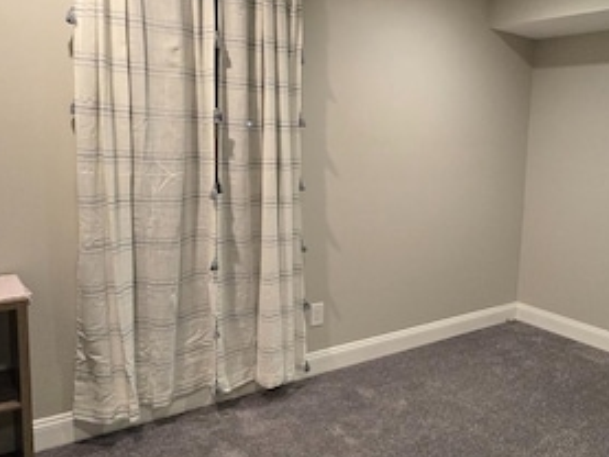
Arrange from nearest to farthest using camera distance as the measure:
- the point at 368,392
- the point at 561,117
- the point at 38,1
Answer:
the point at 38,1
the point at 368,392
the point at 561,117

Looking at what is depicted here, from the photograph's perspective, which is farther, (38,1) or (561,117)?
(561,117)

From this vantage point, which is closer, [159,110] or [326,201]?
[159,110]

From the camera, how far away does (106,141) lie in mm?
2388

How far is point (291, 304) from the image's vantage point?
2876mm

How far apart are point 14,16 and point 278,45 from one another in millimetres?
1008

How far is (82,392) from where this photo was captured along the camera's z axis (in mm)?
2552

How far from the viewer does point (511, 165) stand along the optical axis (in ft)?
12.3

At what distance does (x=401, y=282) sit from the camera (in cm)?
341

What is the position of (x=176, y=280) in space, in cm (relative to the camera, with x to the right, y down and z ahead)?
(-52, 23, 260)

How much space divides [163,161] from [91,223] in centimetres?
38

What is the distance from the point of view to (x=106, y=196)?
2415 millimetres

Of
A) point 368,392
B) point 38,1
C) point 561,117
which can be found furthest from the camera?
point 561,117

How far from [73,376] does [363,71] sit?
2.06 m

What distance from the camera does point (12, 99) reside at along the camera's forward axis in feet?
7.73

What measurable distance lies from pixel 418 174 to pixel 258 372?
1519 mm

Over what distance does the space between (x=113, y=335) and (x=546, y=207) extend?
2.90 meters

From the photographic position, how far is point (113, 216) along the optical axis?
2411 mm

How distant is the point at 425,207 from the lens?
11.2 ft

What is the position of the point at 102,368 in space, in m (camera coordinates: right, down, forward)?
(-0.79, 0.59, 2.51)

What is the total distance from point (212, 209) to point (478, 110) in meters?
1.96

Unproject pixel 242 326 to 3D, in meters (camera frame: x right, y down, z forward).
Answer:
(-0.26, 0.50, 2.86)

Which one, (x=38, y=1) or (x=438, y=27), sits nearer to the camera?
(x=38, y=1)
